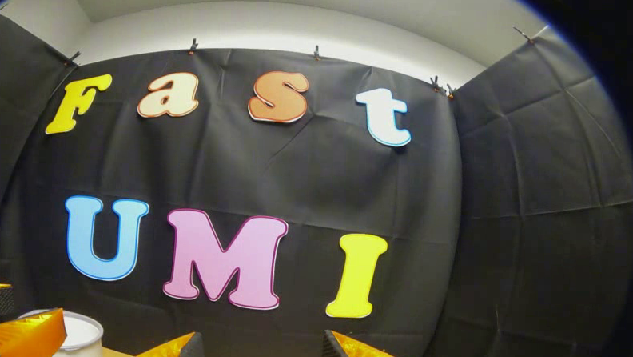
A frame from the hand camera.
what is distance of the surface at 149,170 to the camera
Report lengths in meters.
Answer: Approx. 0.809m.
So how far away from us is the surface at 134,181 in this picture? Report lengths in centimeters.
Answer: Approx. 78.1cm.
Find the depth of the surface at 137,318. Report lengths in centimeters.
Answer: Approx. 61.3cm.
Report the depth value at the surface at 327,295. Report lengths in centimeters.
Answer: Approx. 79.0cm.
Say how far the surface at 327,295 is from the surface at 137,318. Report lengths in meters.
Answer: Approx. 0.709m.
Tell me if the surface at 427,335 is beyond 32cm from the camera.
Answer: Yes.
